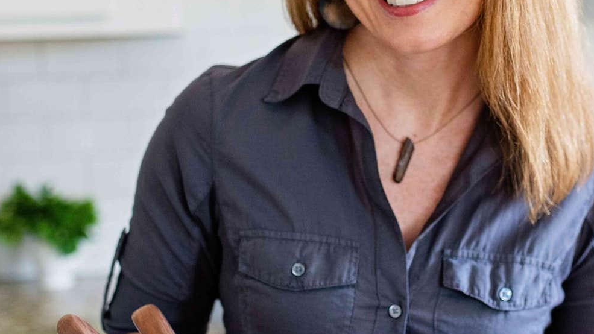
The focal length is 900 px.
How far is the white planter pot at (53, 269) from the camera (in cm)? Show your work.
Opposite edges: (49, 245), (49, 292)
True size: about 10.9 cm
Size in the image = 292 - 245 = 47 px
Distance from the camera = focal length * true size / size in the image = 900 * 10.9 / 47 = 208.7 cm
